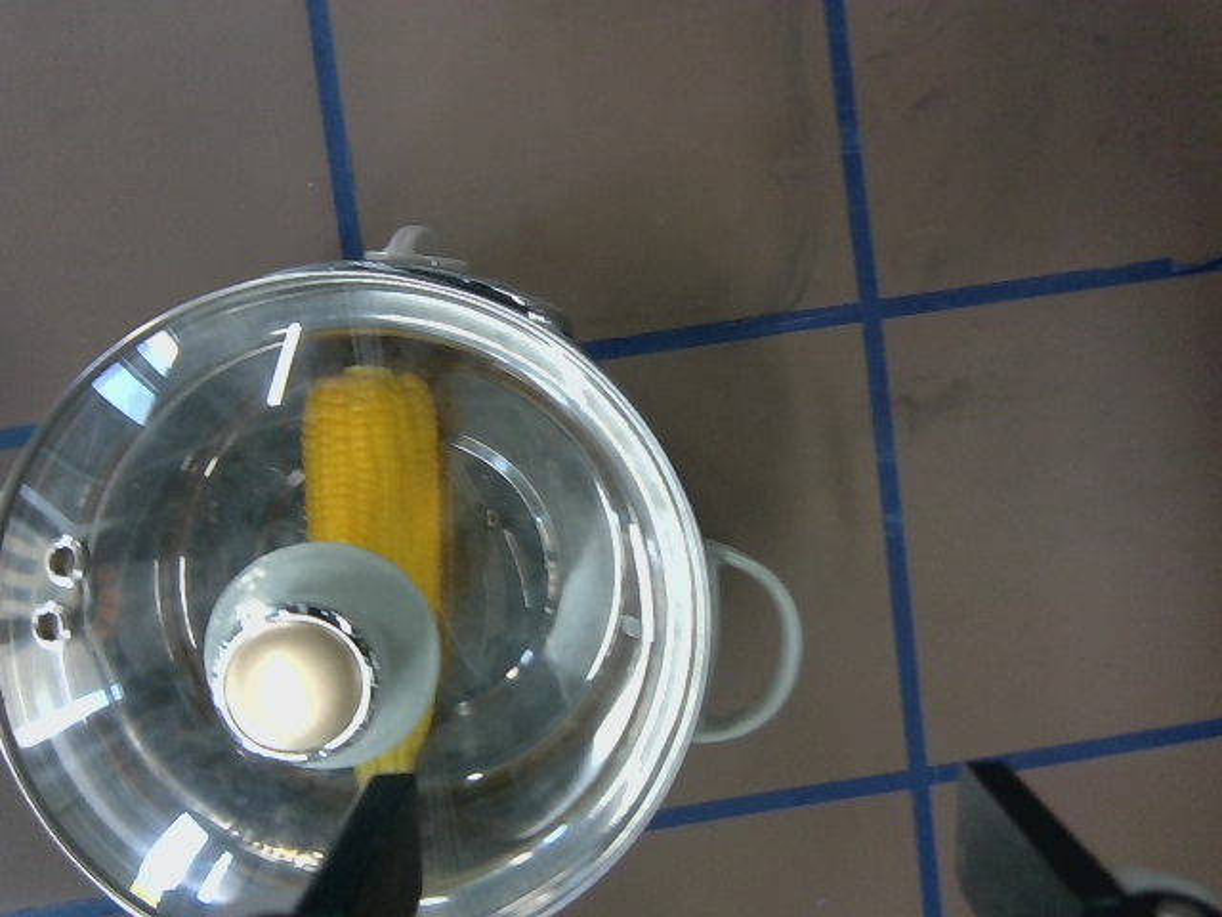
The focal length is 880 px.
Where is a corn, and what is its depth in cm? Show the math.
Position in the image: (371, 453)
Edge pixels: (306, 490), (440, 490)
Size in pixels = 440 − 306 = 134 px
Physical size ≈ 4.7 cm
Depth = focal length × physical size / size in pixels = 880 × 4.7 / 134 = 30.9 cm
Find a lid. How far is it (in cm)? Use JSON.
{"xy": [193, 459], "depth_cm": 31.0}
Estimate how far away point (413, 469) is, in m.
0.322
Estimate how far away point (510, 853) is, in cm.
32.4
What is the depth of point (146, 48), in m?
0.396
